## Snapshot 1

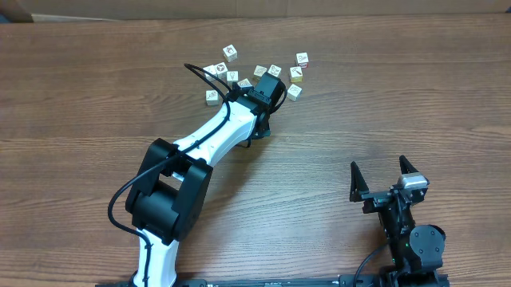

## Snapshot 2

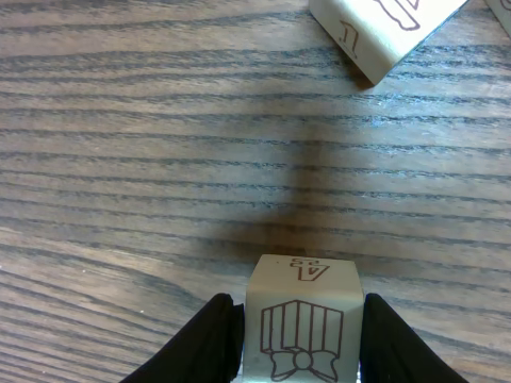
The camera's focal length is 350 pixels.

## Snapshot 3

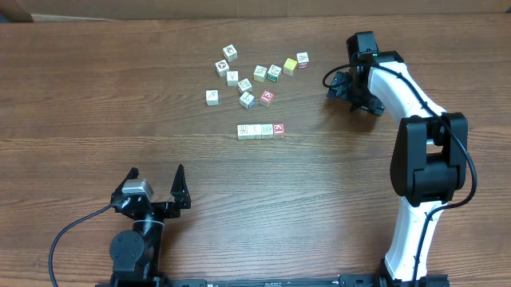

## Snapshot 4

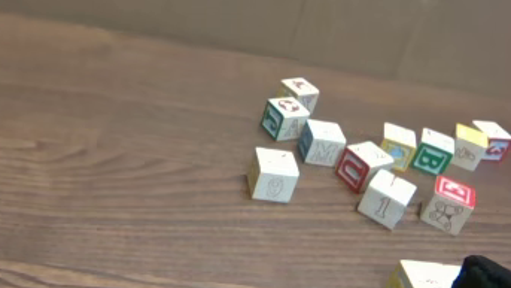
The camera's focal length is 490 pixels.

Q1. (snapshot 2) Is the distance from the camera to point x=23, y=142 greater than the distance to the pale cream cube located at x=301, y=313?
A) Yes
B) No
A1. A)

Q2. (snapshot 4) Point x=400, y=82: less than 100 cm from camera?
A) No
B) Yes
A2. B)

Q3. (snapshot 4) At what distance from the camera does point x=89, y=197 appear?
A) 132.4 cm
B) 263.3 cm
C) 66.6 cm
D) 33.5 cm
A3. D)

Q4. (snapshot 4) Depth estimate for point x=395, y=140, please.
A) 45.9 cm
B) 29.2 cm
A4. A)

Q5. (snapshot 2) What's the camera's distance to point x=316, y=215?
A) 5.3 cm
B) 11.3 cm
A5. B)

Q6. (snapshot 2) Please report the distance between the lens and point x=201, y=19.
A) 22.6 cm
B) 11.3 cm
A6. B)

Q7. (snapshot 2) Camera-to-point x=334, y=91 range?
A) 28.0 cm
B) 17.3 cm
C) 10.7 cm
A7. C)

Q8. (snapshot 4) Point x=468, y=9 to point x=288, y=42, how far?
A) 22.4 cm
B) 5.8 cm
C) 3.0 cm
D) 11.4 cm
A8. A)

